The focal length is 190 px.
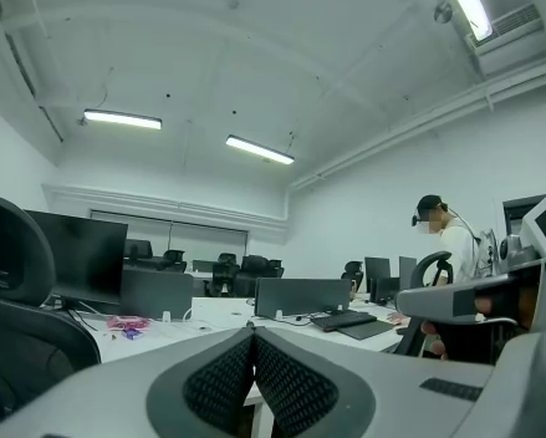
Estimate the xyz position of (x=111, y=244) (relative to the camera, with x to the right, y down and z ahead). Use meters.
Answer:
(-0.679, 0.097, 0.621)

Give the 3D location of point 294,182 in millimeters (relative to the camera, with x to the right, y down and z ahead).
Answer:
(509, -880, 4485)

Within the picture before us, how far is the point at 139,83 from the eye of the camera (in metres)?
2.120

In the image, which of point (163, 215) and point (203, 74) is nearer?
point (203, 74)

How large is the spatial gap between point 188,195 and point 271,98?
2419mm

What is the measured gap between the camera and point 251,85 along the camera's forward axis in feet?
8.003

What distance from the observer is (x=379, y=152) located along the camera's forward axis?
2881 mm

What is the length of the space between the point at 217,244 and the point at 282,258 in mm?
1711

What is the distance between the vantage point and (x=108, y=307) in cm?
64.7

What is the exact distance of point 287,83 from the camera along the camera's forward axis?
7.954ft

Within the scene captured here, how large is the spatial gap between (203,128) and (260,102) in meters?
1.201

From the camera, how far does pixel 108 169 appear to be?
9.532 ft

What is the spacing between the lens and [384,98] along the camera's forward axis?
237.9 cm

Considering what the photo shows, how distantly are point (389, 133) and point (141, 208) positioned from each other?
4340 mm

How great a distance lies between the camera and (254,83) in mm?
2426

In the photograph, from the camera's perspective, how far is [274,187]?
4676 mm

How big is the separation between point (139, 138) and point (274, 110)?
275.0cm

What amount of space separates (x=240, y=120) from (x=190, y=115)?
2.868 ft

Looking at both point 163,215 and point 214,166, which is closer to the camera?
point 163,215

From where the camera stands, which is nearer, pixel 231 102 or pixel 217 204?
pixel 231 102

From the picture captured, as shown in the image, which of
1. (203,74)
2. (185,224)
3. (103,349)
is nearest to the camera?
(103,349)

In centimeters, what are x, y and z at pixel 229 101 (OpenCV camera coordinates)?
(-65.3, -189.1, 271.0)

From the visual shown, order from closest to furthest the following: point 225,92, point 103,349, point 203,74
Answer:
point 103,349 < point 203,74 < point 225,92
